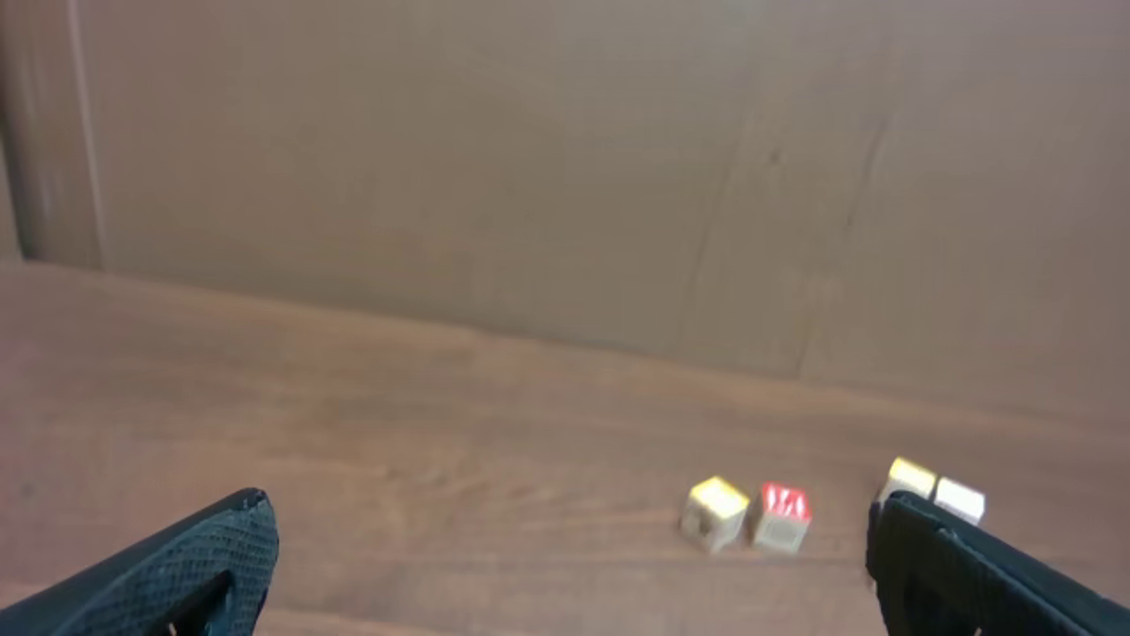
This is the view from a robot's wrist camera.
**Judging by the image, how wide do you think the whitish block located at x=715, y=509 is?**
1.7 in

